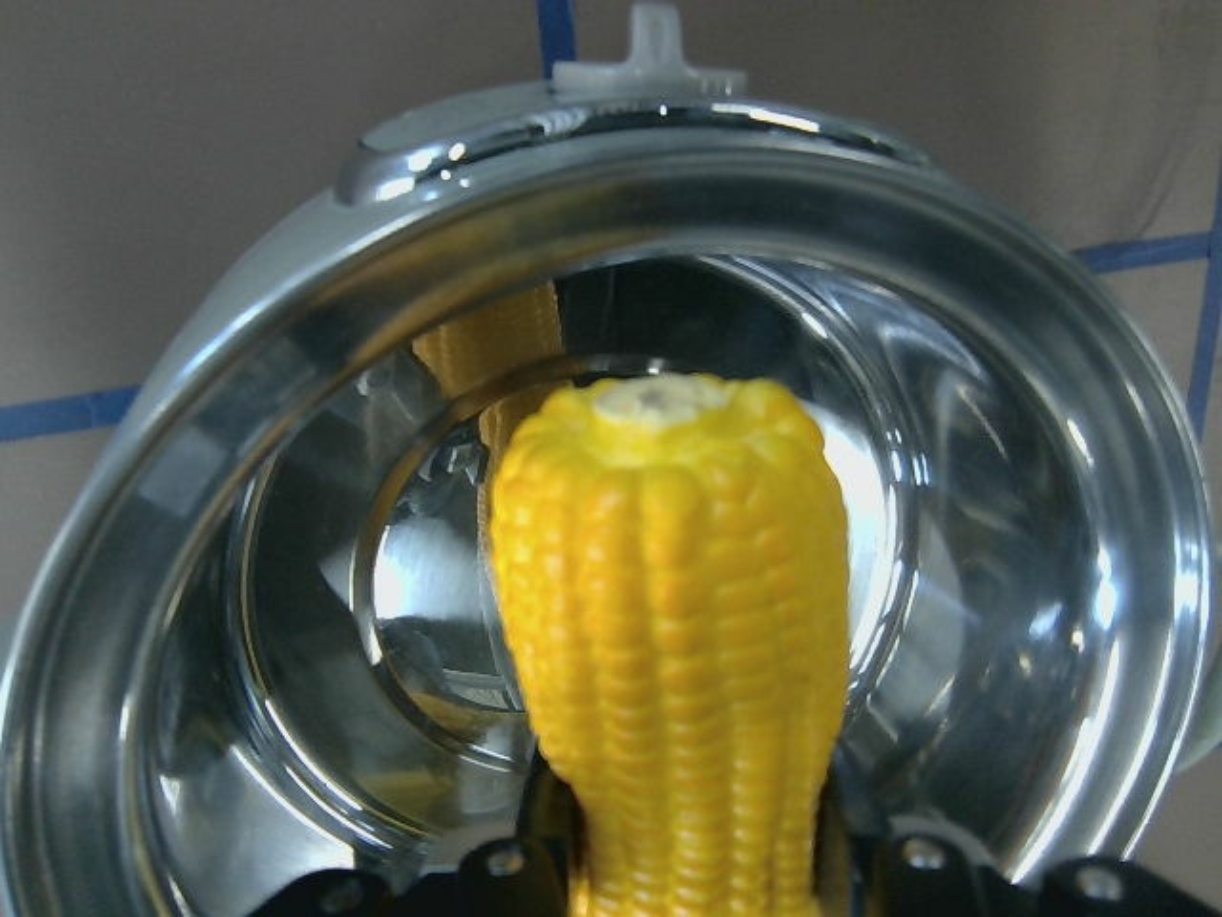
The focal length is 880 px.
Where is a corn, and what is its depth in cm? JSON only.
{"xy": [669, 524], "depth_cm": 11.7}
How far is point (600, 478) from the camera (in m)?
0.120
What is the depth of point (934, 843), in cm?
11.3
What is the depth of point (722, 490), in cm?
11.8
